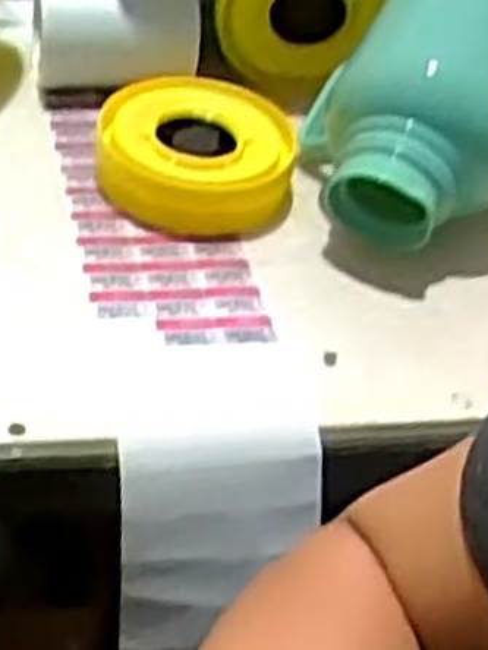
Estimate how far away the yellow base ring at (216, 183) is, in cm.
81.7
